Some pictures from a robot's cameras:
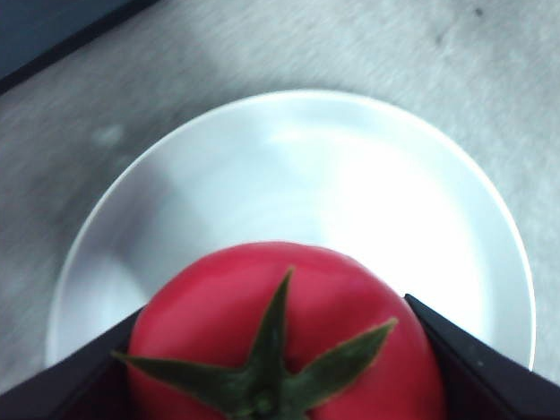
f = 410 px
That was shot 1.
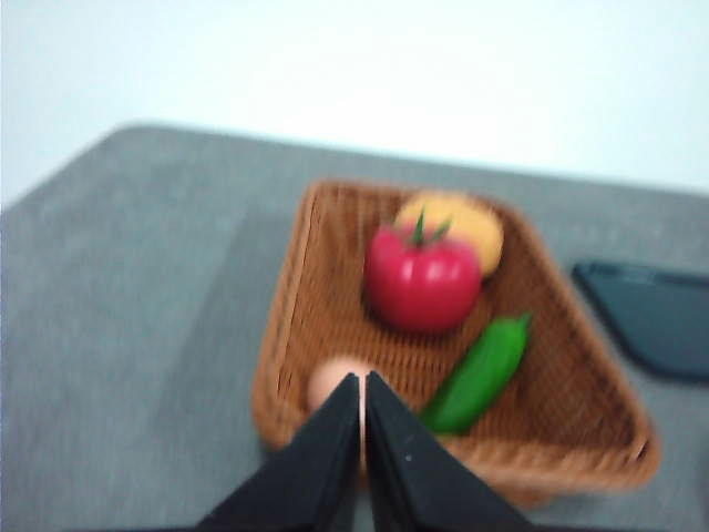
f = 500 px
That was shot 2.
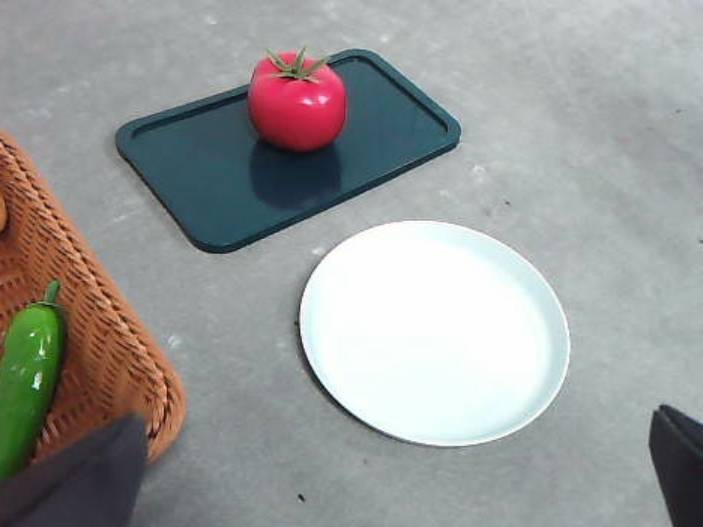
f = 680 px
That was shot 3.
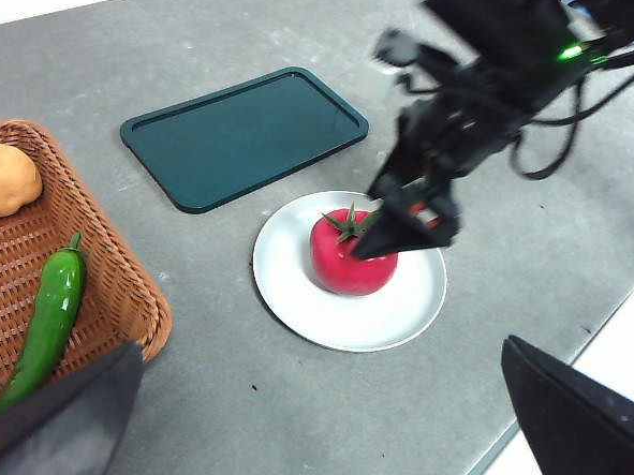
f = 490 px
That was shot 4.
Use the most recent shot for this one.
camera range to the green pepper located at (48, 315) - 37 cm
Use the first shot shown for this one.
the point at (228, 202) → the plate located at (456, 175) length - 10 cm
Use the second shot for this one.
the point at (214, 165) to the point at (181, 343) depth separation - 29 cm
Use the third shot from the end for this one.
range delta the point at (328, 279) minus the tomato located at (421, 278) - 7 cm
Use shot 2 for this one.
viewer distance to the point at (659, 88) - 70 cm
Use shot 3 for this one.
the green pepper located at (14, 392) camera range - 39 cm
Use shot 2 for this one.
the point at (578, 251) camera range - 56 cm
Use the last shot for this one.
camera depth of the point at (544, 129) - 67 cm
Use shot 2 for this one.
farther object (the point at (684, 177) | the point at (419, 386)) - the point at (684, 177)
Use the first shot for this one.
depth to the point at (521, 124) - 19 cm
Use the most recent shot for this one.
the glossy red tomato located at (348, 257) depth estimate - 43 cm
